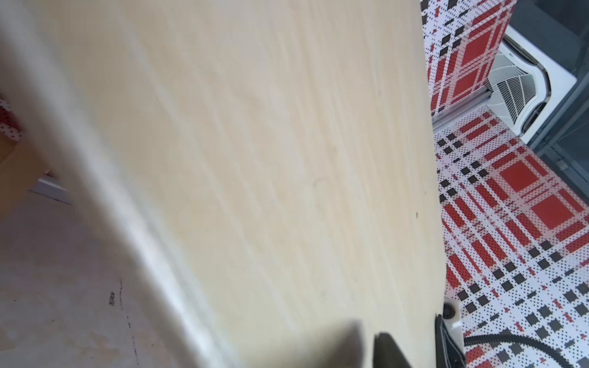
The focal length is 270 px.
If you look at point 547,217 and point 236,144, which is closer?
point 236,144

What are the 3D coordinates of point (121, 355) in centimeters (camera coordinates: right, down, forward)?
(-24.6, 23.2, 41.4)

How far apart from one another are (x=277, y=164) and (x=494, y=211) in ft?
2.683

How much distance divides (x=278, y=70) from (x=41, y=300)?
1.509ft

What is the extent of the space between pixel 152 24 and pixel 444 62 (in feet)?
2.466

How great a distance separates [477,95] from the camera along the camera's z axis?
2.608 feet

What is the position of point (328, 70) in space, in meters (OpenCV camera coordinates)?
(0.011, -0.033, 0.084)

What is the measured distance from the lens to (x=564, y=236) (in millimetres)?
594

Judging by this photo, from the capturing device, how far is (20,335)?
13.07 inches

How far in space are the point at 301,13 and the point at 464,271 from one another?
0.758m

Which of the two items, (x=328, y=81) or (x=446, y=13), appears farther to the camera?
(x=446, y=13)

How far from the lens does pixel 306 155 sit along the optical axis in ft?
0.229

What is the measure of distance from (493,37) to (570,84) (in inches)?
68.98

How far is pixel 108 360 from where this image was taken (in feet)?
1.296

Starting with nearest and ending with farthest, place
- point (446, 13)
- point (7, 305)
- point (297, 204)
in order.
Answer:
point (297, 204), point (7, 305), point (446, 13)

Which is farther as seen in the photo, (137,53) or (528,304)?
(528,304)

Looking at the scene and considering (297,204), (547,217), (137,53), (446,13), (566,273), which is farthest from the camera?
(547,217)

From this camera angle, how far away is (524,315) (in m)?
0.565

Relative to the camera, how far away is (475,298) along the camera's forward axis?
61.3 centimetres

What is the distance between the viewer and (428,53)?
1.944 ft

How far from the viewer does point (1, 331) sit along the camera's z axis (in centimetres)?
32.1

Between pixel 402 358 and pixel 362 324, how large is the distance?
0.021 m

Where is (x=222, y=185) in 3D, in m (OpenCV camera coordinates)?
(-0.012, 0.000, 0.048)
